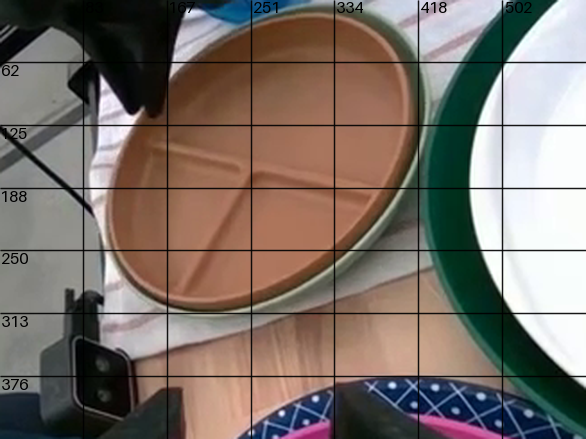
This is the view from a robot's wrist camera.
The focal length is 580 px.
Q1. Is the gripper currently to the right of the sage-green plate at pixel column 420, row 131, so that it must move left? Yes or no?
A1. No.

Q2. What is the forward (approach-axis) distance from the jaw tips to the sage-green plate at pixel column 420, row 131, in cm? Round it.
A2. 18 cm.

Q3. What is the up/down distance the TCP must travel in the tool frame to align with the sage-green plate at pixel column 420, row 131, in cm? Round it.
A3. Up: 4 cm.

